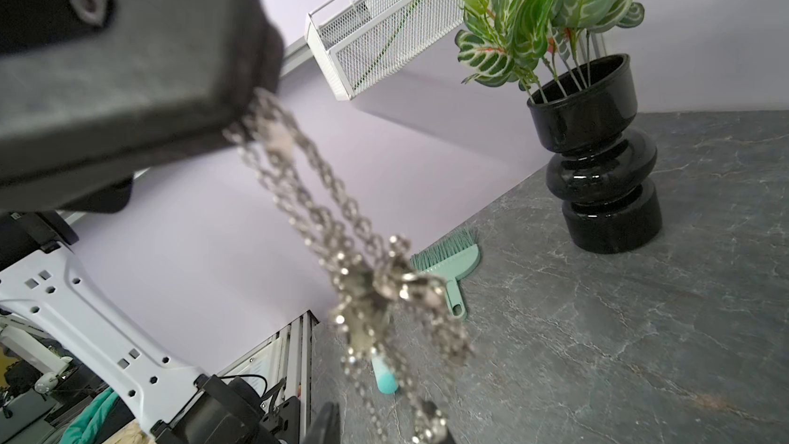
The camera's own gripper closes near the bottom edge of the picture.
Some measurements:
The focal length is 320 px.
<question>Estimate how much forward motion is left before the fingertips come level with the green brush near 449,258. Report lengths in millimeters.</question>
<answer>Approximately 388 millimeters.</answer>
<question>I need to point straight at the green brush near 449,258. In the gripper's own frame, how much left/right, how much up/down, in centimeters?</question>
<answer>11.8 centimeters right, 16.4 centimeters down.</answer>
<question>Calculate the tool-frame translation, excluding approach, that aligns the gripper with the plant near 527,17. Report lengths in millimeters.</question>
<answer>136 millimeters right, 130 millimeters up.</answer>
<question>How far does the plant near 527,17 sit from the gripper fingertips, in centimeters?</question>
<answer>Approximately 33.7 centimeters.</answer>
